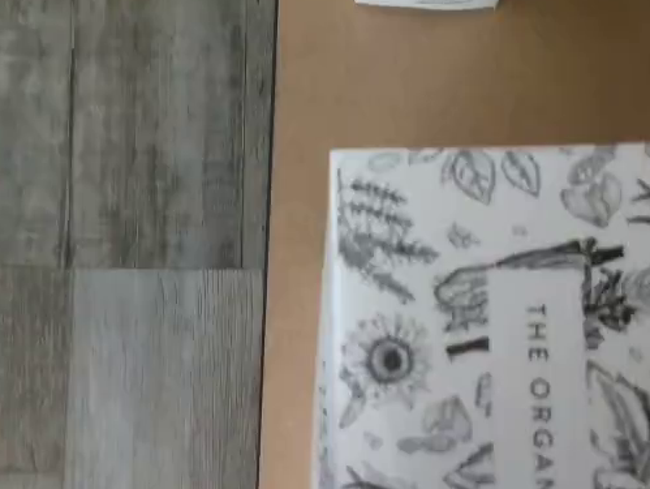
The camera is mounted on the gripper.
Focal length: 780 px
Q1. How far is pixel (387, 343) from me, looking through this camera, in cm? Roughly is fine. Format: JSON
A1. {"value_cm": 13}

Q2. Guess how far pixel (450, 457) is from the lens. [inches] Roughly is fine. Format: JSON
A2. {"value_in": 5}

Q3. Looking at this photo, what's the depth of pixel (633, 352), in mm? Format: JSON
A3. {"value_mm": 122}

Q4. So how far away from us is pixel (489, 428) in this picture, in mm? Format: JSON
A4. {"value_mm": 121}

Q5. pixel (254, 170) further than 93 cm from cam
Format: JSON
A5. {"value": false}

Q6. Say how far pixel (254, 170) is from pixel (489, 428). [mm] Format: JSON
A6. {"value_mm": 288}

